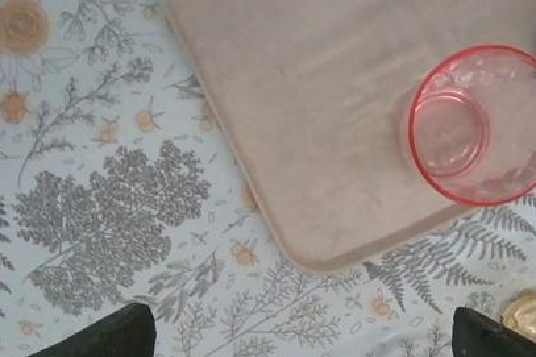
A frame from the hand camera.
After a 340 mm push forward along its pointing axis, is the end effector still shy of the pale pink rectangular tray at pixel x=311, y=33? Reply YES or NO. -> NO
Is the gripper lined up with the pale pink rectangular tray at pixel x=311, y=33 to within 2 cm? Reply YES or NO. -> NO
